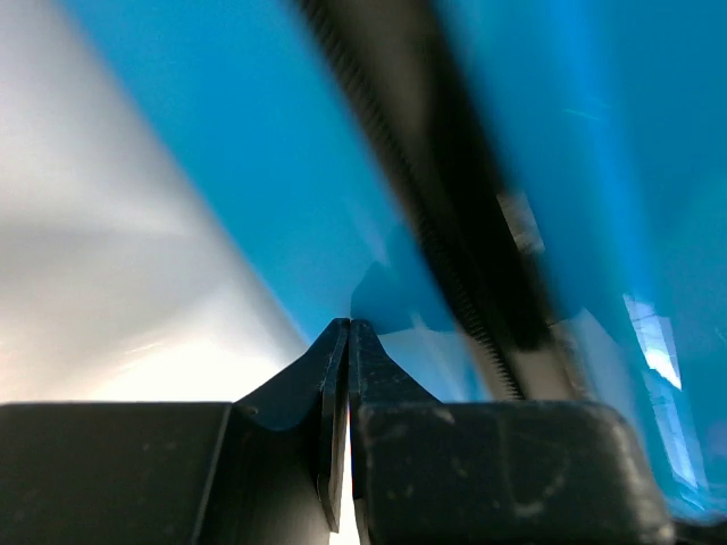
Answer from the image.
Q1. Depth difference? the surface at (242, 184) vs. the surface at (329, 39). Give it in m. A rough figure will do. Leave out the unit.
A1. 0.03

Q2. how far apart the surface at (41, 263) and the point at (449, 261)
Give it in m. A rough figure will do. Leave out the unit.
A2. 0.13

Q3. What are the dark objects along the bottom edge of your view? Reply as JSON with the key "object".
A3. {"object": "gripper fingers"}

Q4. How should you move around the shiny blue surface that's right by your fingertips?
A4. Slowly, with light contact to avoid scratching.

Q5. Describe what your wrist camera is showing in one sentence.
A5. A blurry close-up shows my dark gripper fingers in front of a shiny blue surface crossed by a black band with a ridged edge, with a pale, whitish area on the left.

Q6. Find the distance between the surface at (41, 263) and the camera. Give it in m. A rough figure will do. Leave out the unit.
A6. 0.14

Q7. Which one's nearer, the point at (449, 261) or the surface at (677, 93)?
A7. surface at (677, 93)

